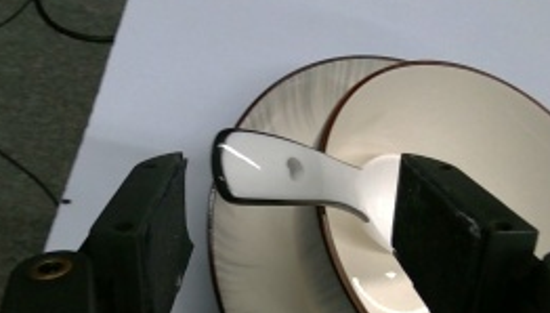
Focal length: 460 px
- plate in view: yes
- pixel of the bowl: <492, 148>
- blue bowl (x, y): not in the image
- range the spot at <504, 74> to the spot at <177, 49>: 0.199 m
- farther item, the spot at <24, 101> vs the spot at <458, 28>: the spot at <24, 101>
